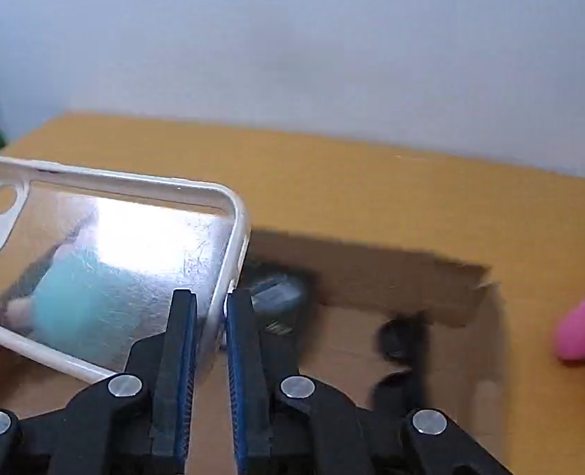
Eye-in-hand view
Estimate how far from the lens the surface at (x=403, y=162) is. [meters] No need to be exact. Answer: 0.79m or so.
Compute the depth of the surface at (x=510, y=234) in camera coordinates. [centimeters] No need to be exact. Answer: The surface at (x=510, y=234) sits about 61cm away.
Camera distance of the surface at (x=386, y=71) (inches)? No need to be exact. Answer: The surface at (x=386, y=71) sits about 30in away.
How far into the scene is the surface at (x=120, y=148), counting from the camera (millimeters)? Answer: Around 778mm.
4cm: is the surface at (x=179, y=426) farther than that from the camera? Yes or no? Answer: yes
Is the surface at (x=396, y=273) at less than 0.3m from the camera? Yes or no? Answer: no
